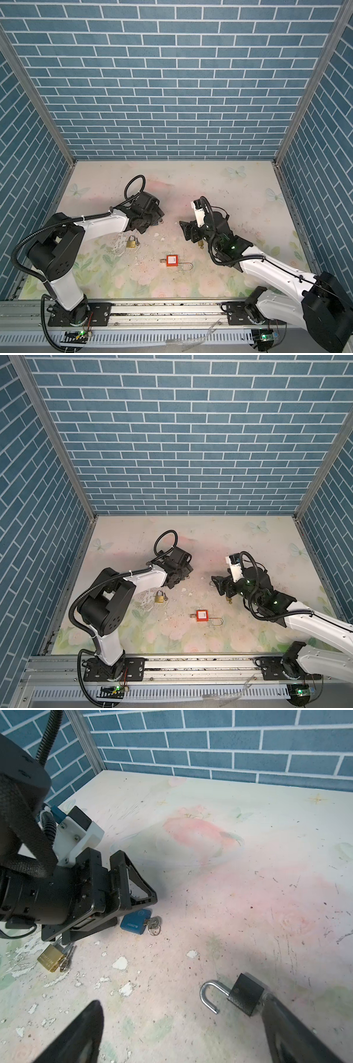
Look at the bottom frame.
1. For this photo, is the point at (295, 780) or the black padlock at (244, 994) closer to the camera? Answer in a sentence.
In the comparison between the point at (295, 780) and the black padlock at (244, 994), the closer to the camera is the black padlock at (244, 994).
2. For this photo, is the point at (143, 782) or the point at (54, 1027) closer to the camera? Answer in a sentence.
In the comparison between the point at (143, 782) and the point at (54, 1027), the closer to the camera is the point at (54, 1027).
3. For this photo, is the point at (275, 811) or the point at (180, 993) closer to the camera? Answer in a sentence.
In the comparison between the point at (275, 811) and the point at (180, 993), the closer to the camera is the point at (180, 993).
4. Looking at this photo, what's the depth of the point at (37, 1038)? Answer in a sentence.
Along the camera's viewing axis, the point at (37, 1038) is 24.1 cm out.
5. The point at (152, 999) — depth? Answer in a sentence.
The point at (152, 999) sits 23.9 cm from the camera.
